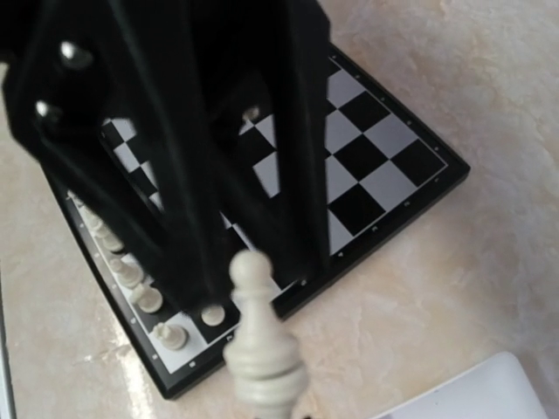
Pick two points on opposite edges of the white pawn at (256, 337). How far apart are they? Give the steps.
True size: about 1.3 cm
Opposite edges: (225, 348), (285, 328)
Size in pixels = sqrt((285 - 225)^2 + (348 - 328)^2) = 63 px
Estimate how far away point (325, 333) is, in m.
0.31
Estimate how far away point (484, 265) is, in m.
0.31
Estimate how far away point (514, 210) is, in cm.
32.6
